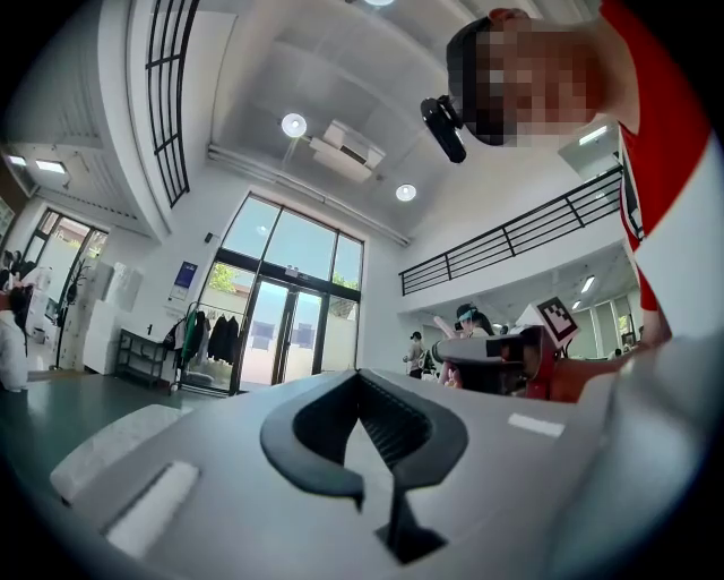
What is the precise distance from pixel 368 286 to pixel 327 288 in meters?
1.113

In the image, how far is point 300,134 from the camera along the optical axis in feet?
8.835

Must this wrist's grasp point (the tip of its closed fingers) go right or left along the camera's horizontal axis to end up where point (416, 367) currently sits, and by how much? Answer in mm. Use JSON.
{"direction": "right", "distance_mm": 1236}

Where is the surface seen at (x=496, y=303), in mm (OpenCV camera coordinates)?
(3795, 424, 4021)

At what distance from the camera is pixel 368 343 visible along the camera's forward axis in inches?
159.76

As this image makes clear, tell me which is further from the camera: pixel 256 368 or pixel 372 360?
pixel 372 360

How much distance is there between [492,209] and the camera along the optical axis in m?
3.273

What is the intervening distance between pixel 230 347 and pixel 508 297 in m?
6.230

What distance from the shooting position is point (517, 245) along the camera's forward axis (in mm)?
2738

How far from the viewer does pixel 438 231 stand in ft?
14.823

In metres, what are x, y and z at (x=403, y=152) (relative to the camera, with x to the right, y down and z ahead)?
(1.162, -3.617, 3.792)

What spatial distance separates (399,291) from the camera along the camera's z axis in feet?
16.988

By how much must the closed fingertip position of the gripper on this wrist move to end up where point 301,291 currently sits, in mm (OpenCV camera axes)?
(-1325, 34, 3641)

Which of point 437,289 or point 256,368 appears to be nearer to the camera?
point 256,368

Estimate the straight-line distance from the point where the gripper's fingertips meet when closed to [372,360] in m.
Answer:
4.259

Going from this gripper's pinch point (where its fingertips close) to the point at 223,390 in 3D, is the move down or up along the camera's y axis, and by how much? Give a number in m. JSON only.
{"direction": "down", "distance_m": 1.810}

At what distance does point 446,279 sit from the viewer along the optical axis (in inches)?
159.78

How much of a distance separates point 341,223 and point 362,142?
2137 millimetres

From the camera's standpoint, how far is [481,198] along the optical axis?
3.545m

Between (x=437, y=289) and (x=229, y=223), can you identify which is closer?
(x=229, y=223)

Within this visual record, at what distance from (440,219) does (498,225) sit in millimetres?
1723

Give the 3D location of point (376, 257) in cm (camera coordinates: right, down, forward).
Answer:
(48.7, -89.7, 501.7)

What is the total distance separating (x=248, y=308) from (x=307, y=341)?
1386 millimetres

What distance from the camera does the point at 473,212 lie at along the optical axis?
3.697m

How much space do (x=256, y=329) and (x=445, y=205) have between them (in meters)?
5.770
